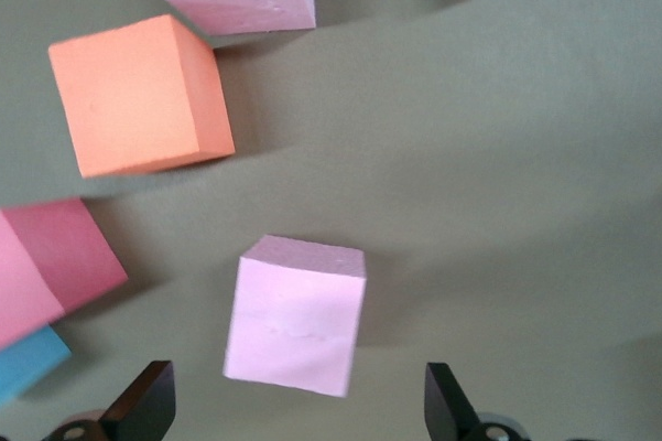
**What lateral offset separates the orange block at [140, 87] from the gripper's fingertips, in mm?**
left: 74

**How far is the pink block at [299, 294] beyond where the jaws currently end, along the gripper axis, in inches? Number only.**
1.7

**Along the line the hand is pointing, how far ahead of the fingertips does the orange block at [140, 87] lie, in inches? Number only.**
1.6

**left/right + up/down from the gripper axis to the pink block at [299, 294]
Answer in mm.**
left: 3; up: 25

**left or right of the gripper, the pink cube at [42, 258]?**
left

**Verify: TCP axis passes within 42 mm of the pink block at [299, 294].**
yes

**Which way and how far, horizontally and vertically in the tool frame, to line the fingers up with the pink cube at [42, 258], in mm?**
left: 134; up: 41

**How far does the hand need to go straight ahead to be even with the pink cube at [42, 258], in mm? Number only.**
55

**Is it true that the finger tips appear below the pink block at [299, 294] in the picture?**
yes

